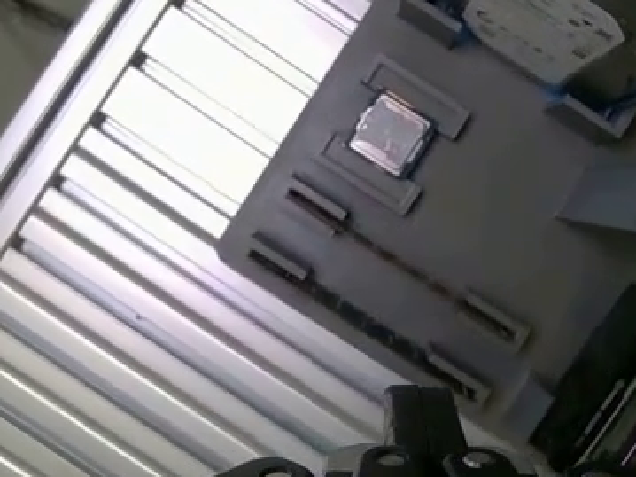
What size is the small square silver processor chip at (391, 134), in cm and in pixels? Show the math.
Physical size ≈ 3.5 cm
Edges: (361, 114), (418, 153)
Apparent size = √((418 − 361)² + (153 − 114)²) = 69 px
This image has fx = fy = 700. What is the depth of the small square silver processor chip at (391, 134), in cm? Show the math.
Depth = focal length × physical size ÷ apparent size = 700 × 3.5 ÷ 69 = 35.5 cm
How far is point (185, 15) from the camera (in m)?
0.37
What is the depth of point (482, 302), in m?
0.35
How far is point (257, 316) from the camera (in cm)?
37.6
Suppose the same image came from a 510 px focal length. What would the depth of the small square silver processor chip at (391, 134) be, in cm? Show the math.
Depth = focal length × physical size ÷ apparent size = 510 × 3.5 ÷ 69 = 25.9 cm
